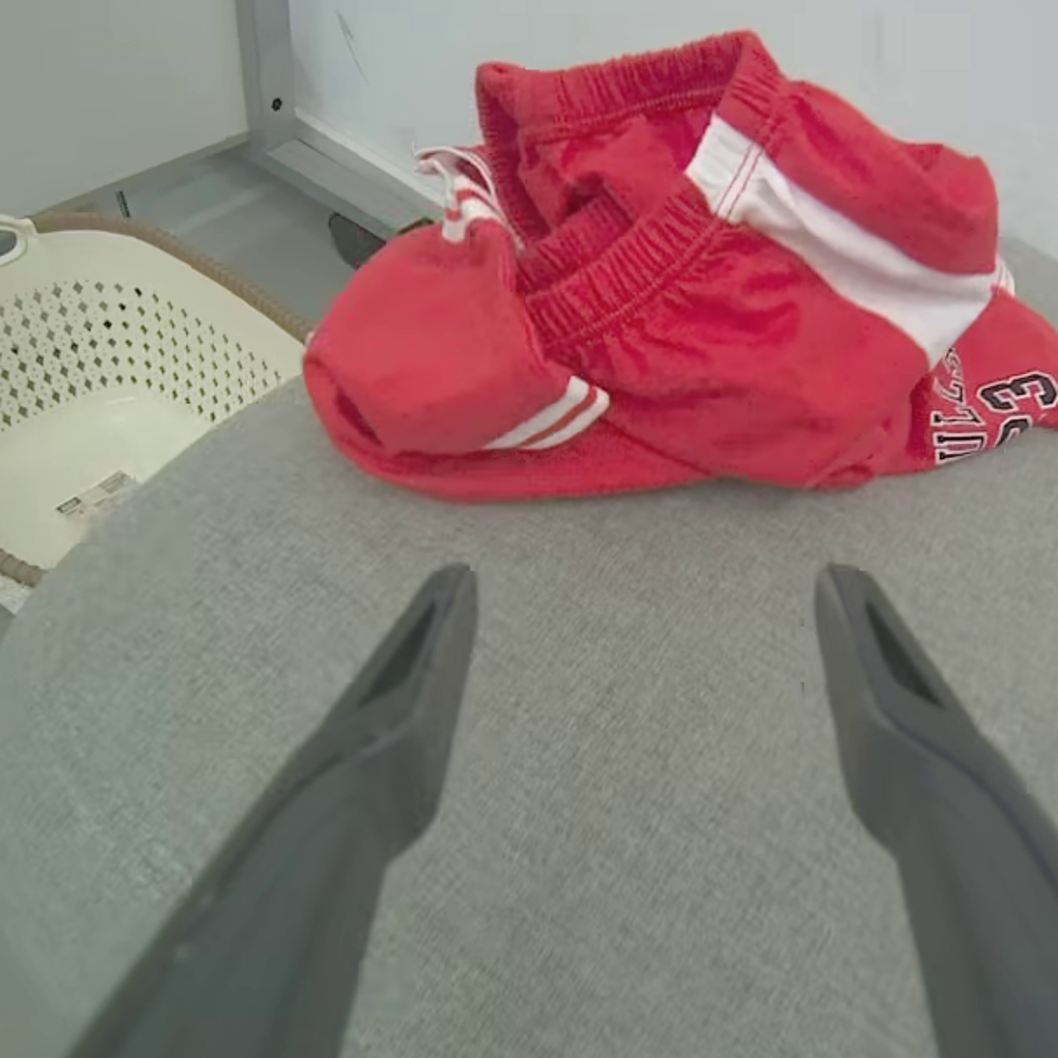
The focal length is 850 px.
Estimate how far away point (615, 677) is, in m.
0.226
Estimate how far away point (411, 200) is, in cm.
79.4
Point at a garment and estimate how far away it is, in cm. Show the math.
Location: (709, 305)
Opposite edges: (691, 42), (707, 479)
Apparent size = √((707 − 691)² + (479 − 42)²) = 437 px
True size ≈ 11.2 cm
Distance from the camera = focal length × true size / apparent size = 850 × 11.2 / 437 = 21.8 cm
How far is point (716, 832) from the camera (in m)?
0.208
